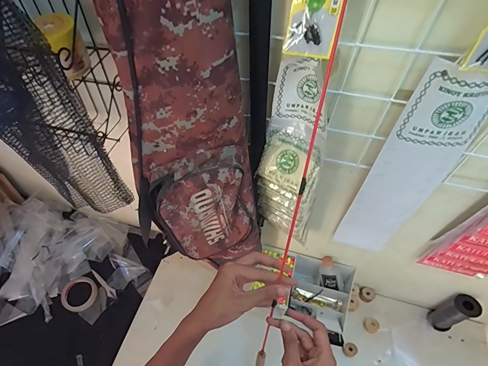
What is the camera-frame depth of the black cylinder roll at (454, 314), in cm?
67.8
